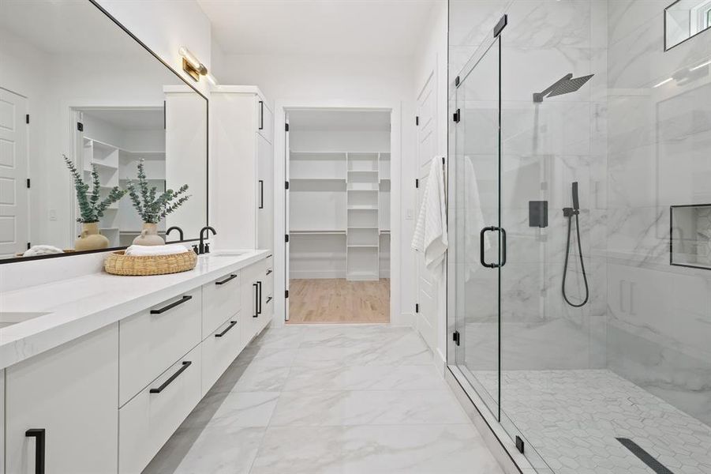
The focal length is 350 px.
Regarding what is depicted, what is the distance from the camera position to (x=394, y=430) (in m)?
1.78

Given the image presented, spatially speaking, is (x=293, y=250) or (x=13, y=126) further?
(x=293, y=250)

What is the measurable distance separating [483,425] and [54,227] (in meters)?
2.12

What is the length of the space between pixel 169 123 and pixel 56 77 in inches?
35.7

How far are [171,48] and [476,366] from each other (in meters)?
2.90

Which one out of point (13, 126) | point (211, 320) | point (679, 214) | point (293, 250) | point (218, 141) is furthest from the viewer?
point (293, 250)

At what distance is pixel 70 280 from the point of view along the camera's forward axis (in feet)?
5.09

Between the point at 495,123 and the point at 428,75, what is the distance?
1443 mm

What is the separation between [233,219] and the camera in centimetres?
324

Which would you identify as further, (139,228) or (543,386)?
(139,228)

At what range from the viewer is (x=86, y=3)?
5.31 feet

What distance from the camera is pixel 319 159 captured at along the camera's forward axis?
21.4 feet

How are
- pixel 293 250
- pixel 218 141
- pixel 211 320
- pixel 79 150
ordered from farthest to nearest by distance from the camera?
1. pixel 293 250
2. pixel 218 141
3. pixel 211 320
4. pixel 79 150

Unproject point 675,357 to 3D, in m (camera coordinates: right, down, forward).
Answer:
(0.97, 0.36, 1.07)

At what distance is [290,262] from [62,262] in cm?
518

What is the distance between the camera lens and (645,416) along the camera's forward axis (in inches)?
42.9

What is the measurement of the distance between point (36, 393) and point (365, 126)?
607cm

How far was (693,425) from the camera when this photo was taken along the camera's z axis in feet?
3.31

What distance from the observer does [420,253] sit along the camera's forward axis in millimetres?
3406

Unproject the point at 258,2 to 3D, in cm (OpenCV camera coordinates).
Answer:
(-78, -189, 284)

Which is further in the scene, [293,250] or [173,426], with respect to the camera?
[293,250]

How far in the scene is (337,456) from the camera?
1.59m

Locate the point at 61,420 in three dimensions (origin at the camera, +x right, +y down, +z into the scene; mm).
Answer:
(-719, 448, 860)
